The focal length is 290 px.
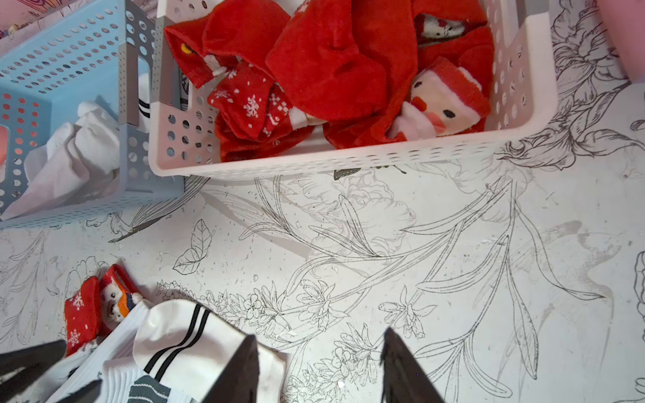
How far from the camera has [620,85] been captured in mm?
207

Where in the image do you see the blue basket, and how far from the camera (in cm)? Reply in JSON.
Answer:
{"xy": [51, 61], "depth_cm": 37.2}

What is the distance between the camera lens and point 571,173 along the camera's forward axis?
21.4 cm

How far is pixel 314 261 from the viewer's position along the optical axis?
28.0 centimetres

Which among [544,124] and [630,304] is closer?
[544,124]

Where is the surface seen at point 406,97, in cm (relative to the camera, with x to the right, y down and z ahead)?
(6.3, -7.3, 21.3)

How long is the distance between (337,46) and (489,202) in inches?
6.45

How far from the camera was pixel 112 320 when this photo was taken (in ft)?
1.17

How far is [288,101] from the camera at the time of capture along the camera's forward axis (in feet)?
0.83

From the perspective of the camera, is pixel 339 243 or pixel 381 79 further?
pixel 339 243

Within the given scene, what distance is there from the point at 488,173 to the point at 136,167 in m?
0.31

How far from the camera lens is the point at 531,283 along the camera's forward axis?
0.717 ft

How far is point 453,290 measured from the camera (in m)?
0.24

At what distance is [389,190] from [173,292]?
0.884 feet

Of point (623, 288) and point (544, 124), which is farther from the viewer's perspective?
point (623, 288)

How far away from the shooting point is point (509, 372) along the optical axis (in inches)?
8.65

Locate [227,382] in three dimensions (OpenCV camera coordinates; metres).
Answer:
(-0.024, 0.043, 0.075)

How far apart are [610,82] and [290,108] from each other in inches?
9.60
